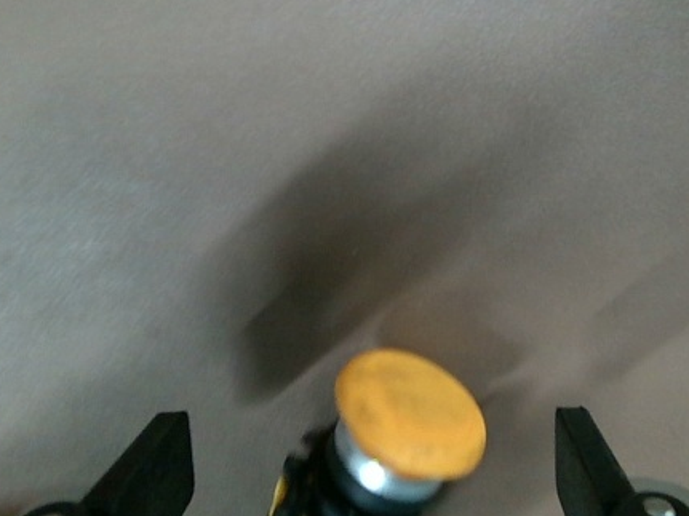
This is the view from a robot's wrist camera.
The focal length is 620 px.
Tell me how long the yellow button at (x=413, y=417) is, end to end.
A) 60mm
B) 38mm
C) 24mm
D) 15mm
B
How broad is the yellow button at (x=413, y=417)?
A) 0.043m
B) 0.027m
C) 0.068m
B
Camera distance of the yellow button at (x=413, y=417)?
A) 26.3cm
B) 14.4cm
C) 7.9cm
B
